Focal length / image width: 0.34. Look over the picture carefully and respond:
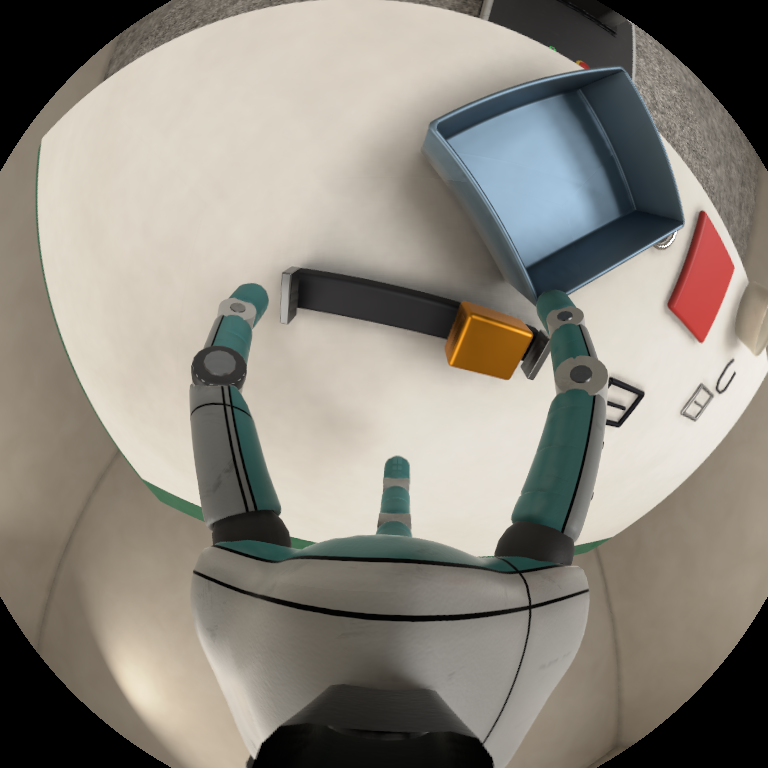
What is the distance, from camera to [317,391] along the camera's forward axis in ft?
0.710

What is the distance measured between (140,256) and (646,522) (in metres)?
2.618

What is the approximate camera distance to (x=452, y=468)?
0.898 ft

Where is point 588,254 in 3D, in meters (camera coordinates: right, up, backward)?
(0.117, 0.074, -0.107)

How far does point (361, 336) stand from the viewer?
0.183m

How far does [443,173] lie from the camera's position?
0.337 ft

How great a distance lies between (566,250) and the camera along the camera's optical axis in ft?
0.406

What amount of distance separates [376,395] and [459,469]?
137mm

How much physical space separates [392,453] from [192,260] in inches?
9.86

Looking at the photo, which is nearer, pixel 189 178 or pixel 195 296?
pixel 189 178

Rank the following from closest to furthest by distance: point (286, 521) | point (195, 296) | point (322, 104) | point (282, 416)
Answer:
1. point (322, 104)
2. point (195, 296)
3. point (282, 416)
4. point (286, 521)

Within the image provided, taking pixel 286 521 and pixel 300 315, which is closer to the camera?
pixel 300 315

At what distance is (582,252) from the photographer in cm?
11.2

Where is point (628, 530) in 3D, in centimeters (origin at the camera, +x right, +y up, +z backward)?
(192.1, -115.1, -120.3)

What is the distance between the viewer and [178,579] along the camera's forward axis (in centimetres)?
85.5

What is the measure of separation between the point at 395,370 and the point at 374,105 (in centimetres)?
18.3

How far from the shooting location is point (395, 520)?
12.8cm

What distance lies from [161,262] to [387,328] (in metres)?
0.196

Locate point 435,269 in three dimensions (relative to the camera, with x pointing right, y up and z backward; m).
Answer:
(0.032, 0.071, -0.150)

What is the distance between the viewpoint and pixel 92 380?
0.238m

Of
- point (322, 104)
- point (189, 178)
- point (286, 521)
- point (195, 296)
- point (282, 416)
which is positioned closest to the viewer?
point (322, 104)

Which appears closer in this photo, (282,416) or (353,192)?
(353,192)

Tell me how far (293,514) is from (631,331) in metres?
0.508
